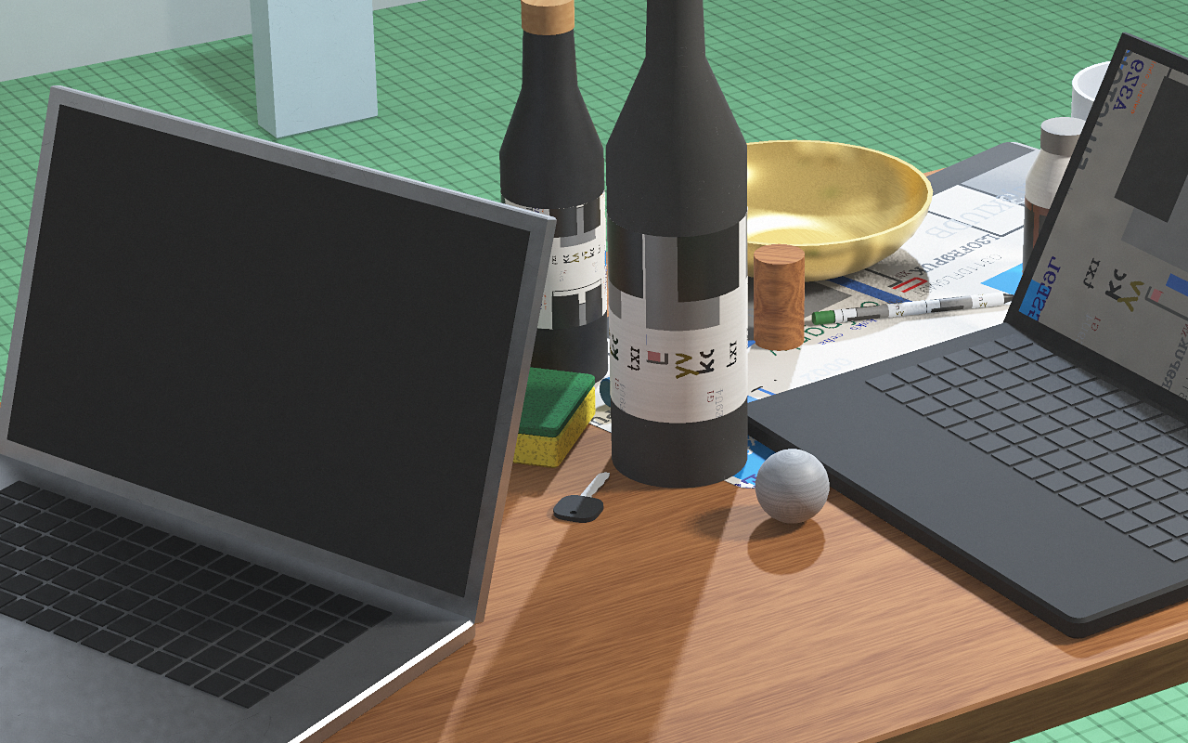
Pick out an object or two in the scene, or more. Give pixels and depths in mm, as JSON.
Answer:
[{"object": "ball", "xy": [792, 486], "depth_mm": 1832}]

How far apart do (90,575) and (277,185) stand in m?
0.225

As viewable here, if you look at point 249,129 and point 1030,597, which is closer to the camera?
point 1030,597

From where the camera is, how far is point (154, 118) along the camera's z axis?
1.853 m

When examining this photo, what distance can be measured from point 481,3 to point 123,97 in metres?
0.564

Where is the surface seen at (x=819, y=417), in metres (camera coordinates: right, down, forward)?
(0.127, 0.026, 1.943)

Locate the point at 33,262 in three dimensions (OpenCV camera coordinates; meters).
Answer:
(-0.309, -0.060, 1.905)

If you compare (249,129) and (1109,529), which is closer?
(1109,529)

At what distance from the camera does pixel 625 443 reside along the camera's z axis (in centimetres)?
190.0

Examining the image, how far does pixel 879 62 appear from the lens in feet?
14.840

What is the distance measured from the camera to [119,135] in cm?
186.6

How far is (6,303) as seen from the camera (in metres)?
3.886

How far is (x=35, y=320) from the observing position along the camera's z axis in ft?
6.249

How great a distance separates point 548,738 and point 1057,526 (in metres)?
0.325

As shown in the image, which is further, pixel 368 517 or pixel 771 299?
pixel 771 299

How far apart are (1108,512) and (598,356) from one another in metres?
0.336

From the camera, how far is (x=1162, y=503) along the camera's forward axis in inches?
72.46

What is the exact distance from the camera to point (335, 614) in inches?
69.00
